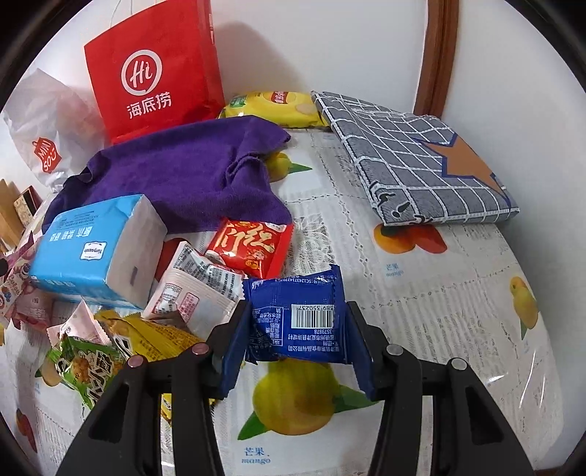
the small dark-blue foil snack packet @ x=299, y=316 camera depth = 4.0 in
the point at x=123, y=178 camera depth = 10.4 in
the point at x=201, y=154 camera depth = 11.1 in
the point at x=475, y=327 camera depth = 5.5 in
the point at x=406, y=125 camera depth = 13.6 in
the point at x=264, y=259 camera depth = 6.3 in
